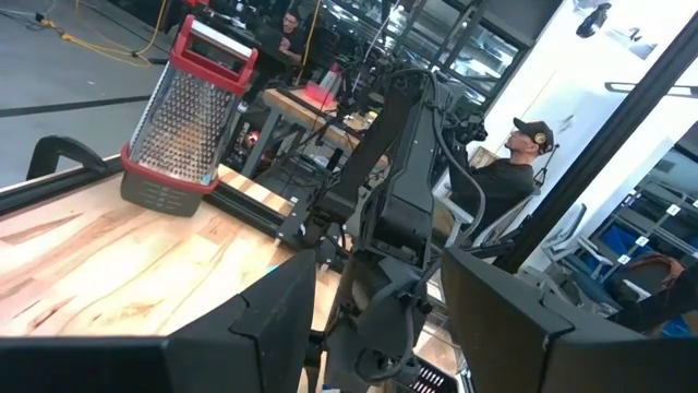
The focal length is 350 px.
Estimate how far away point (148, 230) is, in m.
0.552
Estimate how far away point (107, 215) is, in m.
0.533
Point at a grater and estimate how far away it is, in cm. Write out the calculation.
Position in the image: (172, 151)
Endpoints: (149, 207), (231, 39)
Apparent span = sqrt((231 - 149)**2 + (207 - 39)**2) = 187 px
Physical span ~ 30.6 cm
Depth = focal length * physical span / apparent span = 350 * 30.6 / 187 = 57.3 cm
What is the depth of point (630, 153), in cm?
383.8
